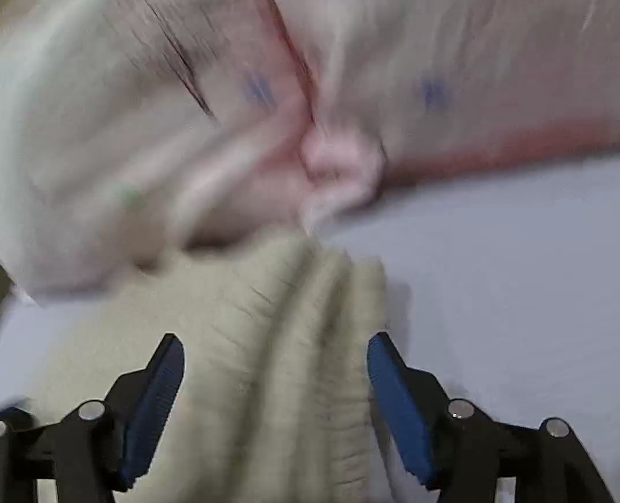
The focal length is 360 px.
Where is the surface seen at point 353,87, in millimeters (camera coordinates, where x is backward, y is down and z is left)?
(-209, -104, -29)

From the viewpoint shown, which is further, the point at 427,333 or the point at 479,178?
the point at 479,178

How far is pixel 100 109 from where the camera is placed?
0.750ft

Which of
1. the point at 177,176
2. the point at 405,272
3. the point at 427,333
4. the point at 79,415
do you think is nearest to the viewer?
the point at 79,415

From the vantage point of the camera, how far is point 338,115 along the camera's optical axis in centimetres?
23.2

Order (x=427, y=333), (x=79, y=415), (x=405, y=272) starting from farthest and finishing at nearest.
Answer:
(x=405, y=272) > (x=427, y=333) > (x=79, y=415)

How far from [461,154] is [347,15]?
0.385 ft

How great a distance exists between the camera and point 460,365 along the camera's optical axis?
150 millimetres

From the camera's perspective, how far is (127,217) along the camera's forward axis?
274 millimetres

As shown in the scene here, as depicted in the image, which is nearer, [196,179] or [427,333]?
[427,333]

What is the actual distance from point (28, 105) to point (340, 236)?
0.298m

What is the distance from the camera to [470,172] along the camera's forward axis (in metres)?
0.232

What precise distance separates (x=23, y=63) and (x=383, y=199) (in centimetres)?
34.1

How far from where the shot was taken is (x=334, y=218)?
0.256 meters

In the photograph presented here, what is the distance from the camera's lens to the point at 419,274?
7.73 inches

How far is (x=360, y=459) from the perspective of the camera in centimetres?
12.6

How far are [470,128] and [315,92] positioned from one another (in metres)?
0.119

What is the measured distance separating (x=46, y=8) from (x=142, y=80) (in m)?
0.141

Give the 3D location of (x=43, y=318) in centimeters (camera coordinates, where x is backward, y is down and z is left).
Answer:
(-38.1, 9.2, 36.1)

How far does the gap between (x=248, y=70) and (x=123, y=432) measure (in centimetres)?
23.9

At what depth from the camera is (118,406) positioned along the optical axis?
0.074 metres

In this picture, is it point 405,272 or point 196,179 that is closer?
point 405,272

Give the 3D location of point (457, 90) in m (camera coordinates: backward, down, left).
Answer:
(-0.187, -0.097, -0.091)
